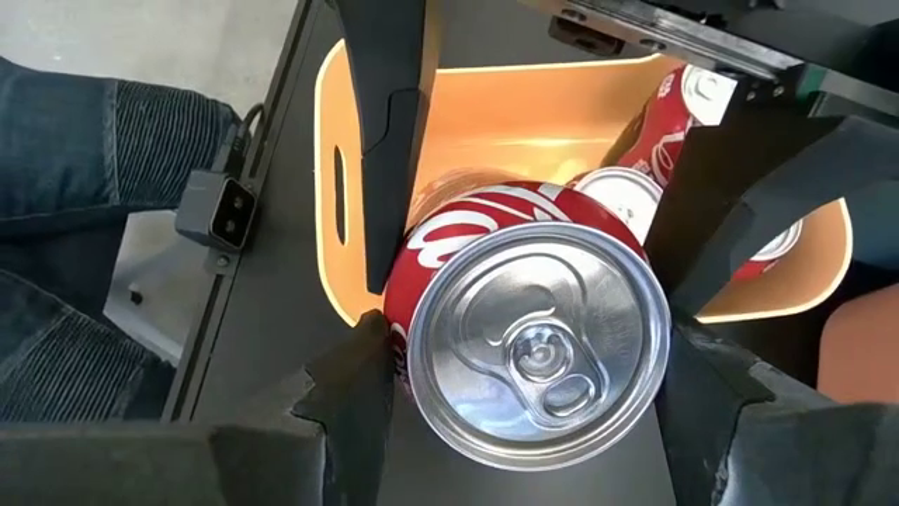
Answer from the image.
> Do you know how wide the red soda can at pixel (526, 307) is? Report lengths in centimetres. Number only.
5
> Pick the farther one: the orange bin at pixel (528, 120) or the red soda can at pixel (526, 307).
orange bin
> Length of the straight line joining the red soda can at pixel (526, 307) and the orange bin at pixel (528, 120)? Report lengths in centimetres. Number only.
28
